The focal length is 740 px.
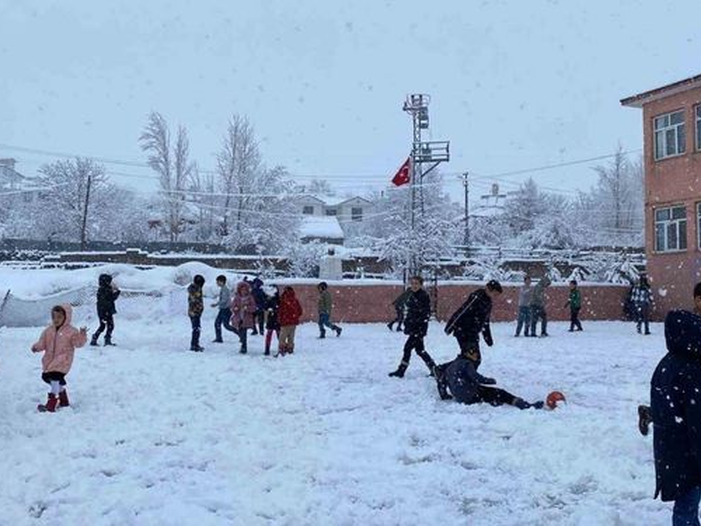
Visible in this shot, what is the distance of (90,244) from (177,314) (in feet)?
91.6

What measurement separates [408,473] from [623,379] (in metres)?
7.03

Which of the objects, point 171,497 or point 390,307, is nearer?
point 171,497

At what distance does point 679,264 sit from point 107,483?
27.2 meters

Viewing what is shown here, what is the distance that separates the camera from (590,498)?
6052mm

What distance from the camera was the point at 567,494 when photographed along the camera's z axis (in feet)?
20.3

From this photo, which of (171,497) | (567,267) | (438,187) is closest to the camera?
(171,497)

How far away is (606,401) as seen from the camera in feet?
33.6

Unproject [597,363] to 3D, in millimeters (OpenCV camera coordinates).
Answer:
(4985, 2034, 14785)

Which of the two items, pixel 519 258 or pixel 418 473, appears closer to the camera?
pixel 418 473

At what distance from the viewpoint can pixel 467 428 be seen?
27.9 ft

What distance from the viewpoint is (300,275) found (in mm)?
39097

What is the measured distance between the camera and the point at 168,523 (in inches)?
221

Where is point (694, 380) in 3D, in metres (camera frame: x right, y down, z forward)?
(2.12, 0.73, 4.51)

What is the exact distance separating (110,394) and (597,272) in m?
34.4

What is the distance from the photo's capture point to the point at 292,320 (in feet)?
52.8

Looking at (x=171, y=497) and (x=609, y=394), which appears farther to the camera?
(x=609, y=394)

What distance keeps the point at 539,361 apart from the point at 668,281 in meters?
17.1

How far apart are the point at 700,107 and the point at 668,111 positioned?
164 centimetres

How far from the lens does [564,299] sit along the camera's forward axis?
3118cm

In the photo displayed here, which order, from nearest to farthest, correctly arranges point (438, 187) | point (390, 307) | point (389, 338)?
point (389, 338)
point (390, 307)
point (438, 187)

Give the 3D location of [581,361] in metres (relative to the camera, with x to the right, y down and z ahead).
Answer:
(4.79, 2.04, 15.27)

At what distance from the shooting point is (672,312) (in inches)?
183
